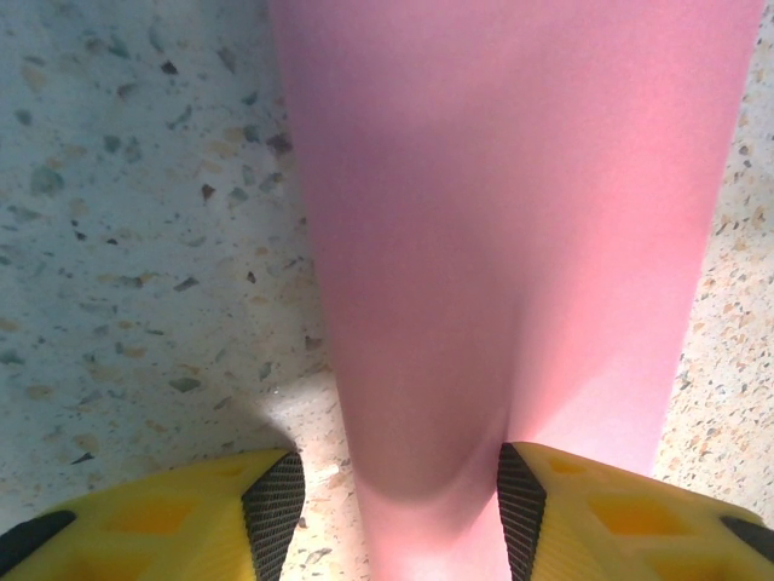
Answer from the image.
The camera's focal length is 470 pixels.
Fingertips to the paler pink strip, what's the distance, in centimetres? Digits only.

6.1

